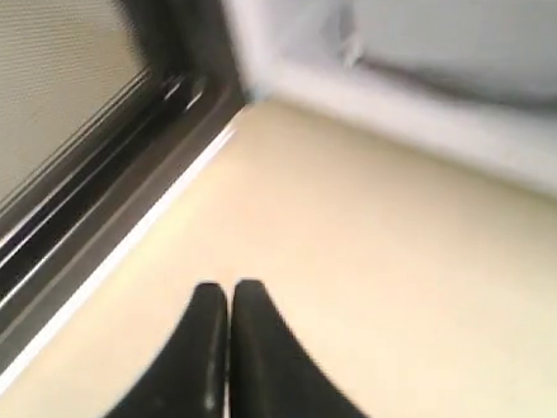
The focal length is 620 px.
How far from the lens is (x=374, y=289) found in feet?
1.104

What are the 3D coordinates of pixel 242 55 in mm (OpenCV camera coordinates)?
(-21, -93, 371)

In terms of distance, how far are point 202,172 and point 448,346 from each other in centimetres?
17.8

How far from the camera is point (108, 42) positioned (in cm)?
32.1

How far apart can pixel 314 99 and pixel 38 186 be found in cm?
17.4

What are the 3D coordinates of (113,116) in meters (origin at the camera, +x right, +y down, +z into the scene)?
(-0.091, -0.051, 0.338)

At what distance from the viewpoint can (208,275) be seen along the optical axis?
354 mm

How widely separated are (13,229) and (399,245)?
203 millimetres

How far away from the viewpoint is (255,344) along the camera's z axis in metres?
0.093

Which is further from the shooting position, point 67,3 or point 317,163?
point 317,163

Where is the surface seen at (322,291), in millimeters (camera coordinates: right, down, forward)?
(23, 43, 340)

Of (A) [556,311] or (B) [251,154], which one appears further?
(B) [251,154]

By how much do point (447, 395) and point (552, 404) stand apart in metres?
0.043

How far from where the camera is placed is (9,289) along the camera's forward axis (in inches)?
11.88

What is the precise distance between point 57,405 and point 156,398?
274mm

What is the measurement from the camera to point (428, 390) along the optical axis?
0.303m

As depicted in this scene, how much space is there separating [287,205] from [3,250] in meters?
0.160

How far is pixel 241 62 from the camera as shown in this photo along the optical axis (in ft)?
1.231

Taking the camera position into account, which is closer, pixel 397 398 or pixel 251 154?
pixel 397 398

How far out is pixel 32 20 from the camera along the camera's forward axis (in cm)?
27.4

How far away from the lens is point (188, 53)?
0.368m
